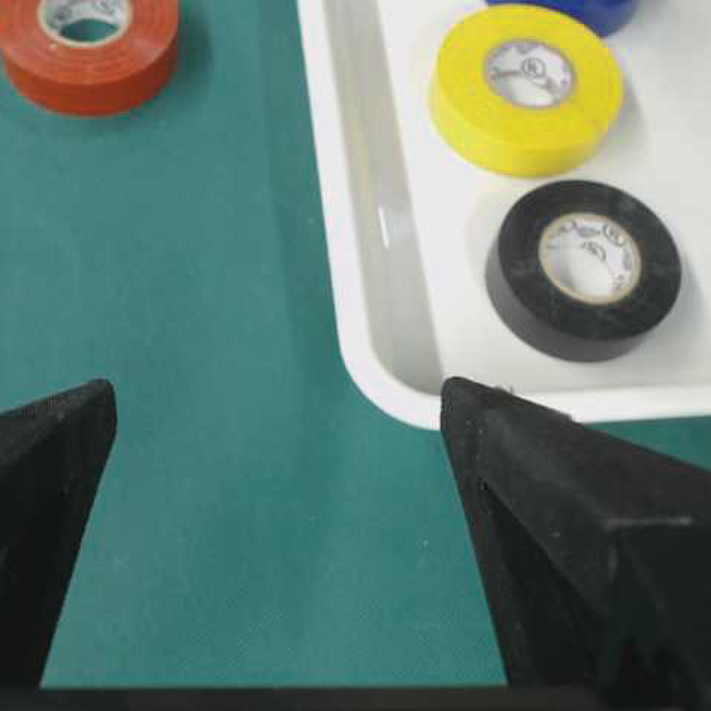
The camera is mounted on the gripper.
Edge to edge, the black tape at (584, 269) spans 65 mm.
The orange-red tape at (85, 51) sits 373 mm from the camera.
